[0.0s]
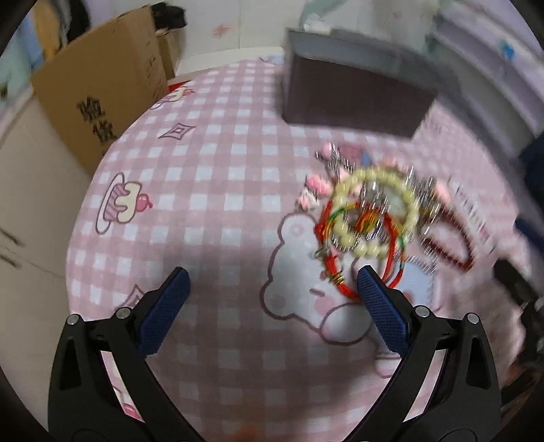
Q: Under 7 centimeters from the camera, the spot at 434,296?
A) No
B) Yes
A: A
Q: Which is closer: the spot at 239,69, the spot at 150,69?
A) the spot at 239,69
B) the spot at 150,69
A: A
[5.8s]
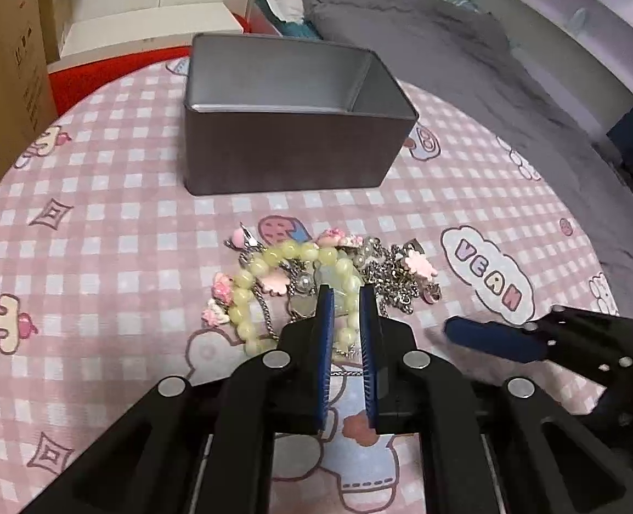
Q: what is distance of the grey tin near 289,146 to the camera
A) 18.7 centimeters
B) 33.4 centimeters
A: A
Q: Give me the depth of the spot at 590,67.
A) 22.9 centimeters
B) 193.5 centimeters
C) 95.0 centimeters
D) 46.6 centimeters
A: C
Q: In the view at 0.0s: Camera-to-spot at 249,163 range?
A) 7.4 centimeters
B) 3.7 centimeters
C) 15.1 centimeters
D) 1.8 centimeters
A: C
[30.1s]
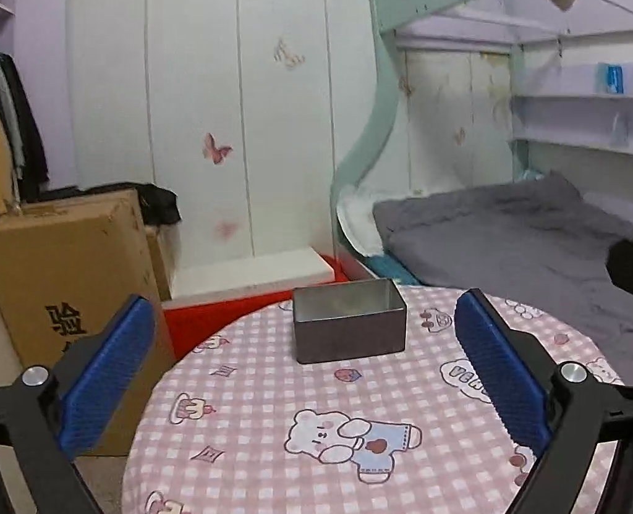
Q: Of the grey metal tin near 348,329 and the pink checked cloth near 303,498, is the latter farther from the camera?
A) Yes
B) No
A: B
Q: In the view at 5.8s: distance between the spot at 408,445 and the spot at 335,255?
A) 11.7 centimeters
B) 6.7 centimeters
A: A
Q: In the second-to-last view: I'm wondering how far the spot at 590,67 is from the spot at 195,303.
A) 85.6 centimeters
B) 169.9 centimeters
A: B
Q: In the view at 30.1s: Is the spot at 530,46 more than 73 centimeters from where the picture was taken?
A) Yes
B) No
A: A
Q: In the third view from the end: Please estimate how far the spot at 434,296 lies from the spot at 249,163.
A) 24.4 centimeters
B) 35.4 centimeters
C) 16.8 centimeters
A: C
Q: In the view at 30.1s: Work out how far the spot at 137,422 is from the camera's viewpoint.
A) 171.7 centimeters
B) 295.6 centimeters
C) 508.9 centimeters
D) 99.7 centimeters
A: D
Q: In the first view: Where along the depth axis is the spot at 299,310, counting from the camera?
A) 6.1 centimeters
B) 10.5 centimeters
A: B
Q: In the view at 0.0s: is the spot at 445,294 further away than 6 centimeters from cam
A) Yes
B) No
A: A
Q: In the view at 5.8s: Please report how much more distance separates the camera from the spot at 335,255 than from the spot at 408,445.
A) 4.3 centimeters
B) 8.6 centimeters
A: A
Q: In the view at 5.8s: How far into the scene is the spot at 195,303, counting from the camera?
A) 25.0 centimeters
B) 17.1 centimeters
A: B
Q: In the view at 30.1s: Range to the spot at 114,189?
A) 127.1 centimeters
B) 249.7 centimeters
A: A
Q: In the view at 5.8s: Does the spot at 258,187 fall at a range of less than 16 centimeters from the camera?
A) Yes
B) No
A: B
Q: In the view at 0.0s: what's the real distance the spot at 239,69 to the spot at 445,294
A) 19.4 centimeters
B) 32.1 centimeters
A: B
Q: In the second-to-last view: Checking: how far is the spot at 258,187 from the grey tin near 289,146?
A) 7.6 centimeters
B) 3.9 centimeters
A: B
